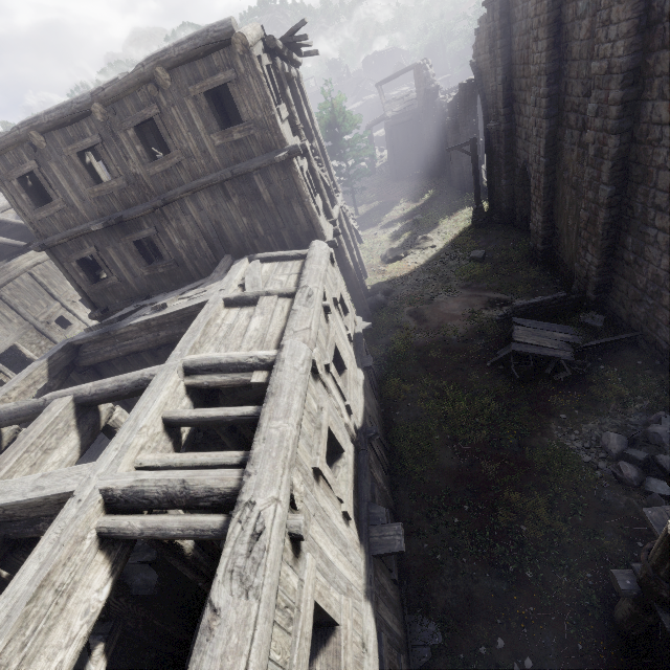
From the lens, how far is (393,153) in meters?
32.0

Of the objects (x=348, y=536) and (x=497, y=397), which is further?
(x=497, y=397)

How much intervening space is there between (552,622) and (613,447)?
168 inches

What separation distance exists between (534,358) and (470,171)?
1772cm

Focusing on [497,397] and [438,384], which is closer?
[497,397]

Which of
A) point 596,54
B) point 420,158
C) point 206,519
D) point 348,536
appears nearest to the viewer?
point 206,519

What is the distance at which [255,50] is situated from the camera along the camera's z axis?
29.1 ft

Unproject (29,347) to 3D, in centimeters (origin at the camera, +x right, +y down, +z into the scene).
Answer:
(-1762, 70, 1934)

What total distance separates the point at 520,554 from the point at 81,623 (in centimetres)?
750

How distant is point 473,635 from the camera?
20.4ft

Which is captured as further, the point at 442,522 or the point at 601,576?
the point at 442,522

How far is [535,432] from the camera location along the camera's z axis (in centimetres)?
903

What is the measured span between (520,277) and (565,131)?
571 centimetres

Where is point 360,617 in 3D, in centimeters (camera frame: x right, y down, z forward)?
(35, 386, 458)

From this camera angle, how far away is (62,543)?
11.1 ft

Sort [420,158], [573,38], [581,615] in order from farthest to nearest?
[420,158] > [573,38] > [581,615]

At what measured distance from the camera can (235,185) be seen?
10055mm

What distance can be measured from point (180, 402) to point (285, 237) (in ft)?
22.9

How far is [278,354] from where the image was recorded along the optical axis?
516 cm

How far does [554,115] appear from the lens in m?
12.1

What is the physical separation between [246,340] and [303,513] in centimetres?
330

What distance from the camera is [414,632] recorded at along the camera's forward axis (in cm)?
648

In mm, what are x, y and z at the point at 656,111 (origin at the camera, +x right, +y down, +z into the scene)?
(7515, -5218, 7820)
